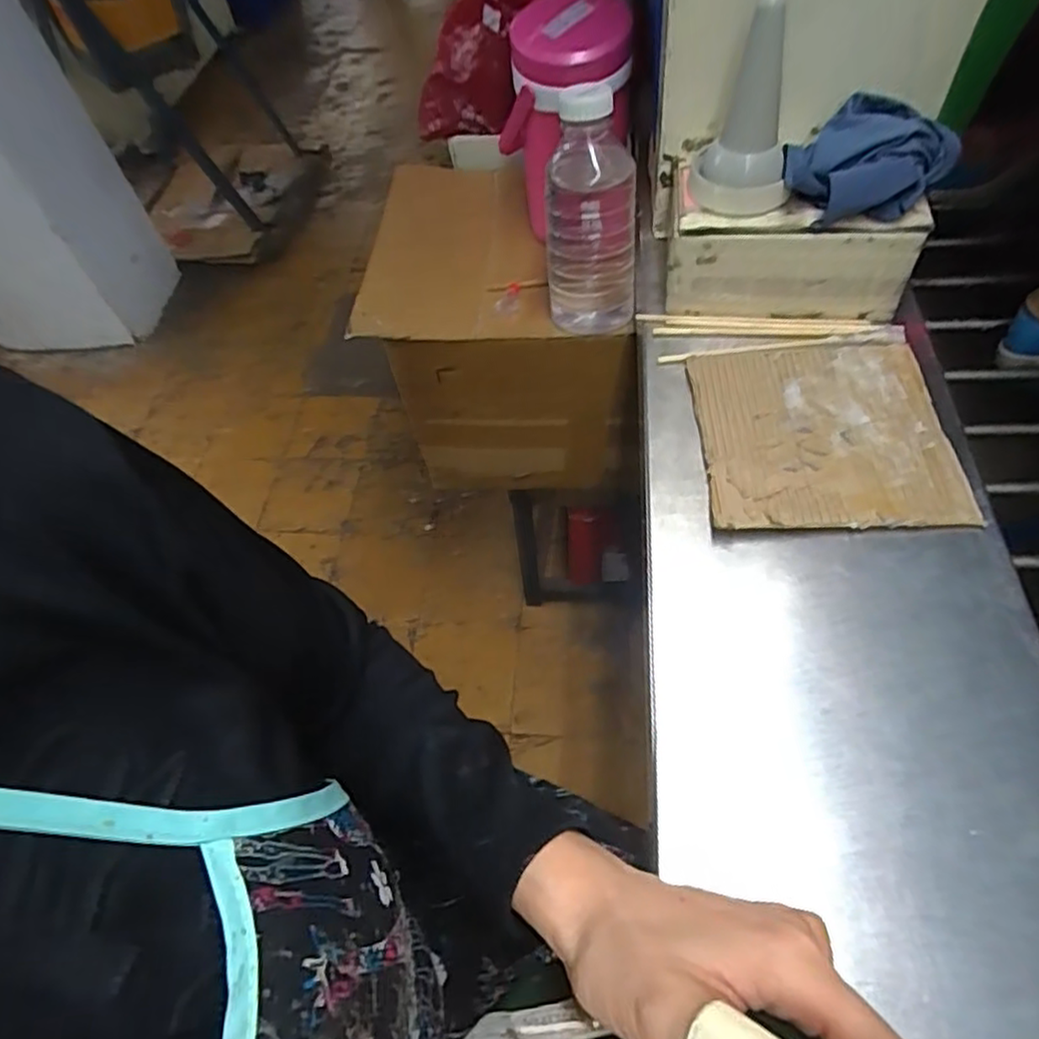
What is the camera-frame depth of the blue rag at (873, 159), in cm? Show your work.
Edges: (820, 226), (949, 128)
Physical size across the view: about 12.5 cm
Apparent size = sqrt((949 - 820)^2 + (226 - 128)^2) = 162 px
Focal length: about 670 px
Distance from the camera = focal length * physical size / apparent size = 670 * 12.5 / 162 = 51.7 cm
